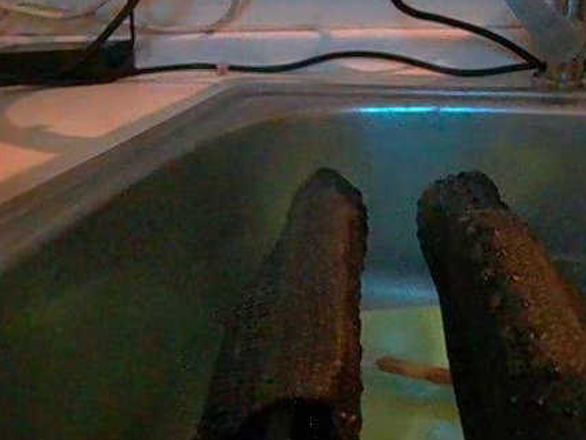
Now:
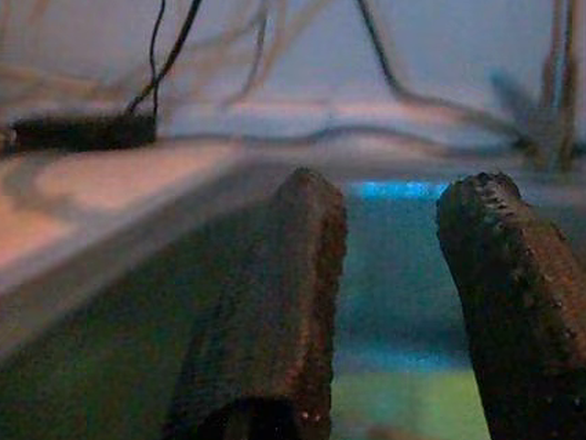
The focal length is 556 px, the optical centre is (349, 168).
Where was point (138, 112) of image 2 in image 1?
[114, 42]
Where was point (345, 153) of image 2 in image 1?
[340, 78]
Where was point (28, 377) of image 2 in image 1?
[4, 310]
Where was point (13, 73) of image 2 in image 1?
out of view
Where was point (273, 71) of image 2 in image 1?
out of view
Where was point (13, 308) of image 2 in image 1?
out of view
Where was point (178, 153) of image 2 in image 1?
[160, 83]
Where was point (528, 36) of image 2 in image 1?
out of view
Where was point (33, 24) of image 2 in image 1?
out of view
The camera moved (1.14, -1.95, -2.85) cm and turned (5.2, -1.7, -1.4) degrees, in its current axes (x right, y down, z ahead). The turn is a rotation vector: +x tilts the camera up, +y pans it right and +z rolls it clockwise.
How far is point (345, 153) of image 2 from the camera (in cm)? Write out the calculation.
In image 1: (340, 78)
Lens distortion: small
Corrected for the turn = (340, 78) rotated by (-5.2, 1.7, 1.4) degrees = (358, 129)
Parallax in y = 129 - 153 = -24 px
Pixels from centre = 129 - 168 = -39 px
Depth = (focal length * move down - pixels from centre * move ahead) / parallax = (556 * (-1.95) - (-39) * (-2.85)) / (-24) = (-1084.2 - 111.15) / (-24) = -1195.35 / (-24) = 49.8 cm
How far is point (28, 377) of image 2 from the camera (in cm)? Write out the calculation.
In image 1: (4, 310)
Lens distortion: small
Corrected for the turn = (4, 310) rotated by (-5.2, 1.7, 1.4) degrees = (14, 354)
Parallax in y = 354 - 377 = -23 px
Pixels from centre = 354 - 168 = 186 px
Depth = (focal length * move down - pixels from centre * move ahead) / parallax = (556 * (-1.95) - 186 * (-2.85)) / (-23) = (-1084.2 - (-530.1)) / (-23) = -554.1 / (-23) = 24.1 cm
